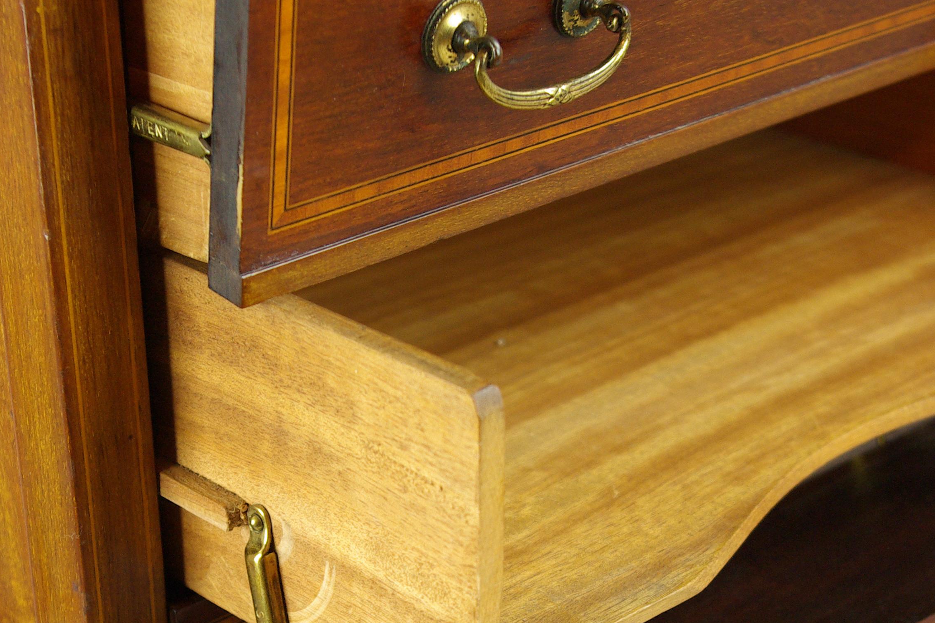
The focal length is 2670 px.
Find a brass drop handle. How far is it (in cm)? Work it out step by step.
Position in the image: (568, 18)
Endpoints: (423, 52), (629, 23)
Apparent size = sqrt((629 - 423)**2 + (52 - 23)**2) = 208 px
Actual size ~ 6.0 cm
Distance from the camera = focal length * actual size / apparent size = 2670 * 6.0 / 208 = 77.0 cm
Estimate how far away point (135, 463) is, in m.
0.817
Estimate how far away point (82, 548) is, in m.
0.814
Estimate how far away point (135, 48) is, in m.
0.756
